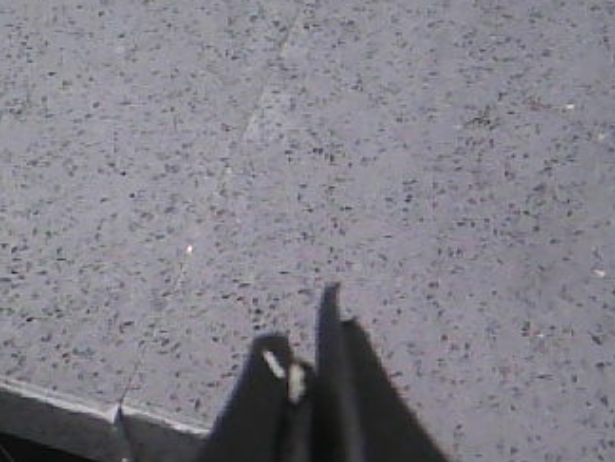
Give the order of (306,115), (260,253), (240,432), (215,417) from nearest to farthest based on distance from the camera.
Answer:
(240,432) → (215,417) → (260,253) → (306,115)

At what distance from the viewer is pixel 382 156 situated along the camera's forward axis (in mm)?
332

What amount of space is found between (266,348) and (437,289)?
0.650 ft

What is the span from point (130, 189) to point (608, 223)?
0.535 ft

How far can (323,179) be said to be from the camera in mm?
325

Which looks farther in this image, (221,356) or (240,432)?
(221,356)

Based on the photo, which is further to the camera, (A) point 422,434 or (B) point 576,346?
(B) point 576,346

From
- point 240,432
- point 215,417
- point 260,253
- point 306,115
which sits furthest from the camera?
point 306,115

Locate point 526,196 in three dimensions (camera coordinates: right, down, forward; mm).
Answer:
(75, -12, 323)

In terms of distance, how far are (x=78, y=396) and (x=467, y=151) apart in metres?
0.156

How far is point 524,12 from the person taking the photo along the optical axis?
37.8 cm

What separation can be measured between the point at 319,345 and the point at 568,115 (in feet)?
0.855

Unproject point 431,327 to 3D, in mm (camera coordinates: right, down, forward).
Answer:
(38, 30, 293)

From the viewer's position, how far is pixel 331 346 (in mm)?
109

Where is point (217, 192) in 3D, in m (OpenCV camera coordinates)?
(-0.031, -0.013, 0.321)

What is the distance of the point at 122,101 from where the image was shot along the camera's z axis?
346 millimetres

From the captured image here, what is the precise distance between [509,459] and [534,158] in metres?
0.111

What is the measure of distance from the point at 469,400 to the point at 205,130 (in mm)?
133

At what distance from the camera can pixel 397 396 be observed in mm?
97

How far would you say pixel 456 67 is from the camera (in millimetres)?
358

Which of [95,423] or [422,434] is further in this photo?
[95,423]

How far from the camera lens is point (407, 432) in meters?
0.090

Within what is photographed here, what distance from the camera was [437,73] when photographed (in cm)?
35.7
